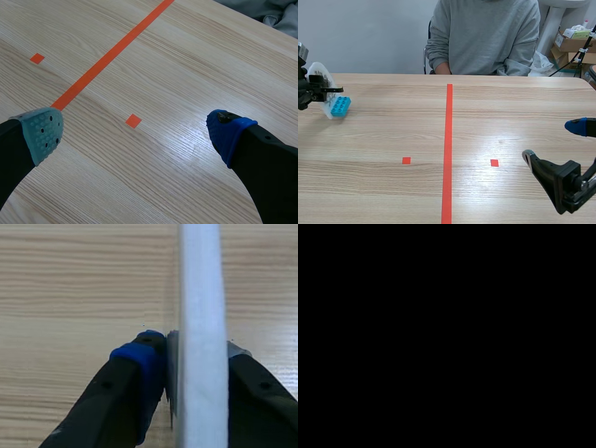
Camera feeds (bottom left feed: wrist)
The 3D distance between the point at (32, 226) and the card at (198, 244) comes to 241 mm.
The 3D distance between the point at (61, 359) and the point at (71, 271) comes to 72 mm.
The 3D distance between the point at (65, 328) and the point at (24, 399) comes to 55 mm.
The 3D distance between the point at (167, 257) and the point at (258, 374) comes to 168 mm.
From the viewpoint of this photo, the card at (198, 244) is 91 mm away.
